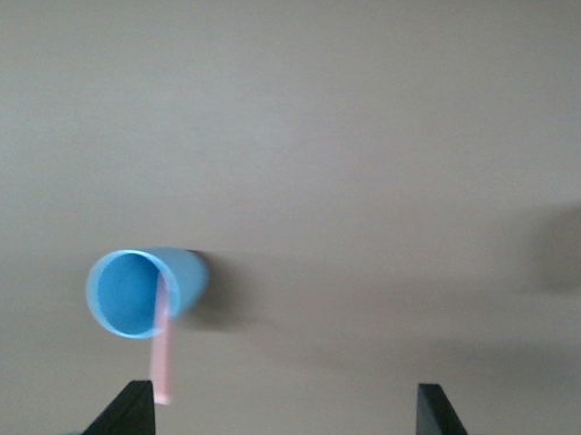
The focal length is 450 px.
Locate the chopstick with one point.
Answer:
(162, 351)

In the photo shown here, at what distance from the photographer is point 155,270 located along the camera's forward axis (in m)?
0.48

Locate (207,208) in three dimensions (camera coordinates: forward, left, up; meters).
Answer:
(0.492, 0.089, 0.009)

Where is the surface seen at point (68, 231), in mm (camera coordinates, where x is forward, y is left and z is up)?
(523, 251, -17)

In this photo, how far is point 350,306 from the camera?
18.42 inches

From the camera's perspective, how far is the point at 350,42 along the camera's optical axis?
0.46m

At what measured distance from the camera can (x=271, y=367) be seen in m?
0.49

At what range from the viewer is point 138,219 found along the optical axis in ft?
1.67

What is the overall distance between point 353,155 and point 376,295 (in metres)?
0.15

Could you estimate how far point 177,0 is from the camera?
0.49m

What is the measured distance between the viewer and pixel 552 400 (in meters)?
0.43

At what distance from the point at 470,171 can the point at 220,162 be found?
260 mm

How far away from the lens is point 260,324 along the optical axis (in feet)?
1.60

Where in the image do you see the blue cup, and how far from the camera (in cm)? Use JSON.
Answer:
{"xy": [138, 292], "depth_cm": 46.0}

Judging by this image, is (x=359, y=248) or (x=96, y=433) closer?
(x=96, y=433)

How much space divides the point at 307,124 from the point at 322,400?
296 millimetres

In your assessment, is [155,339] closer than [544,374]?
No

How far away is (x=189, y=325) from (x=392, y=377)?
0.23 m
